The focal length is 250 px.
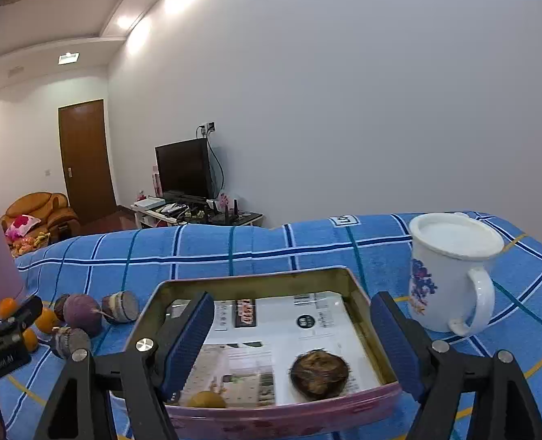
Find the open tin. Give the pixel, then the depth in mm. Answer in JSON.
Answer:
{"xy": [247, 280], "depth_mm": 255}

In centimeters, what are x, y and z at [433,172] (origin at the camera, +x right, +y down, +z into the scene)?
(71.5, -21.8, 92.5)

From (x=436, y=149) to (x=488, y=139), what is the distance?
25.9 centimetres

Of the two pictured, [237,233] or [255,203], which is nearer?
[237,233]

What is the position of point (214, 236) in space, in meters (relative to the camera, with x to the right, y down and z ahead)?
(-0.075, 0.022, 0.328)

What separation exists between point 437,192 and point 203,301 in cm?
115.2

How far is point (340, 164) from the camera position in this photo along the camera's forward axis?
1224mm

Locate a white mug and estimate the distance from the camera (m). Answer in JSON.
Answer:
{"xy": [448, 273], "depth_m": 0.165}

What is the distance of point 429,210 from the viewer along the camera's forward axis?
3.222 feet

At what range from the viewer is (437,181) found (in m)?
0.921

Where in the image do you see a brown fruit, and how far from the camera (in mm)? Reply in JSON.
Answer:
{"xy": [320, 374], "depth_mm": 147}

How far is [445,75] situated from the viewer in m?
0.738

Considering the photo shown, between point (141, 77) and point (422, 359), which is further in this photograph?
point (141, 77)

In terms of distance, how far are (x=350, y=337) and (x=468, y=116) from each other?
42.22 inches

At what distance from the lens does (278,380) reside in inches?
6.75

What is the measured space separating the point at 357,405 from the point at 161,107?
8.802ft

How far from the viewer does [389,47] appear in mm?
852

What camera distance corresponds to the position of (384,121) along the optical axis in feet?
3.294

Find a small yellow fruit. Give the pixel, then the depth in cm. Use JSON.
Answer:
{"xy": [206, 399], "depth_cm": 13.4}

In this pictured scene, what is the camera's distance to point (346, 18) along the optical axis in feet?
2.999
